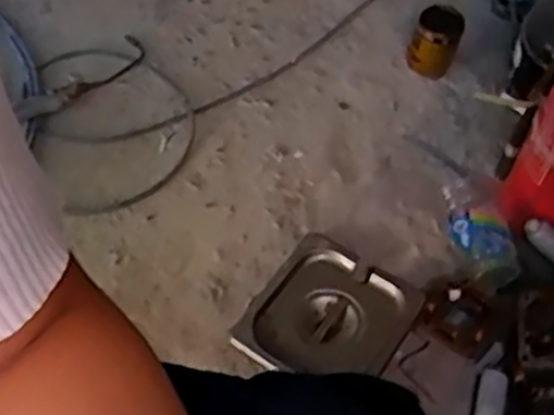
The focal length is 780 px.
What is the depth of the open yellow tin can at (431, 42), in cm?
112.3
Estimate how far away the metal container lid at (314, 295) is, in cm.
86.2
